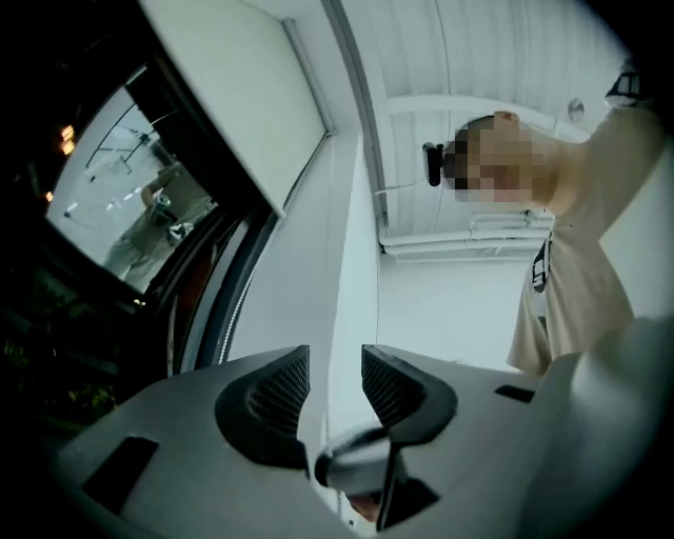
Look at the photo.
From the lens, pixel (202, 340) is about 0.26 meters away.
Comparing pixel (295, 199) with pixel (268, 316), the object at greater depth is pixel (295, 199).
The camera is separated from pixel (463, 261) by 1.74 meters.
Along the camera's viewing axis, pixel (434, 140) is 1.00 meters out.
